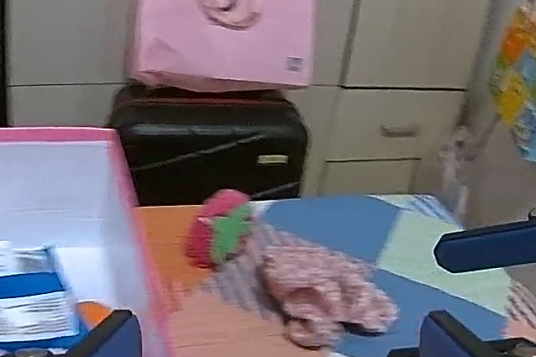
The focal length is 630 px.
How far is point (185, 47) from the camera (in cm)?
104.7
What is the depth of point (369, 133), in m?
1.431
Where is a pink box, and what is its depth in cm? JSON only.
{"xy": [77, 203], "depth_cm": 47.2}
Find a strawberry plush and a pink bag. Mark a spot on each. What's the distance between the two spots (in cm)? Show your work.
Strawberry plush: at (221, 229), depth ≈ 49.7 cm
Pink bag: at (226, 18), depth ≈ 106.1 cm
Difference in the image plane ≈ 31.9 cm
Depth difference = 106.1 - 49.7 = 56.4 cm
Total distance = √(difference in the image plane² + depth difference²) = √(31.9² + 56.4²) = 64.8 cm
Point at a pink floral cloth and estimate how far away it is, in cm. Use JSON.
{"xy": [321, 300], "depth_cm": 43.5}
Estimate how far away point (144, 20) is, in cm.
102.1
